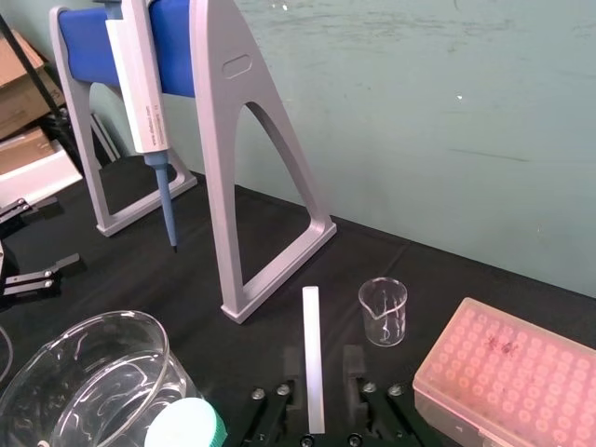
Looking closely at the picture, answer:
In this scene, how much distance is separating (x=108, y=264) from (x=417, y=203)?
542 mm

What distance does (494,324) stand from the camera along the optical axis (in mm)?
256

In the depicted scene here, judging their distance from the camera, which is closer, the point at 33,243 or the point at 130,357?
the point at 130,357

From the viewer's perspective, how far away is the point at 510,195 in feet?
1.914

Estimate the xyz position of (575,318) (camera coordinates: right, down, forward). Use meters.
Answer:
(0.229, 0.075, 0.304)

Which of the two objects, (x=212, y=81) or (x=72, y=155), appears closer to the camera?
(x=212, y=81)

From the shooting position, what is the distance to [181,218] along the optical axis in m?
0.527

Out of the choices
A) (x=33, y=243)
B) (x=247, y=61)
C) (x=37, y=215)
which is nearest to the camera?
(x=247, y=61)

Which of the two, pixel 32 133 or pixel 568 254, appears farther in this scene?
pixel 32 133

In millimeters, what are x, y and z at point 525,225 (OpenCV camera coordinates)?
(369, -6, 599)

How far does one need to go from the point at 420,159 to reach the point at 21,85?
1486mm

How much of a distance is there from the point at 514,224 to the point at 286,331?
1.528 feet

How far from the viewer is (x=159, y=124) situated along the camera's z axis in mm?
310

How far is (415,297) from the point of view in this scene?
35.4 centimetres

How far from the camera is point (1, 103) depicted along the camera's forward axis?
4.381ft

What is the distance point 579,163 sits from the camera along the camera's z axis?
1.623ft

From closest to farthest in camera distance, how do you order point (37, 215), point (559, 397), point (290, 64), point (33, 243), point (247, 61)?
point (559, 397) < point (247, 61) < point (37, 215) < point (33, 243) < point (290, 64)

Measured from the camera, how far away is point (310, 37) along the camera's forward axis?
641 mm

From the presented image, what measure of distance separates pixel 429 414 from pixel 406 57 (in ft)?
1.645

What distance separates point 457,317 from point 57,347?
0.270 metres

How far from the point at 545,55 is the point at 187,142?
3.116 feet

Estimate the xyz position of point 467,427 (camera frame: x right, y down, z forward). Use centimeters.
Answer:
(10.3, 12.3, 22.6)

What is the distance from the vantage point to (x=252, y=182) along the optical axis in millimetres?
1025
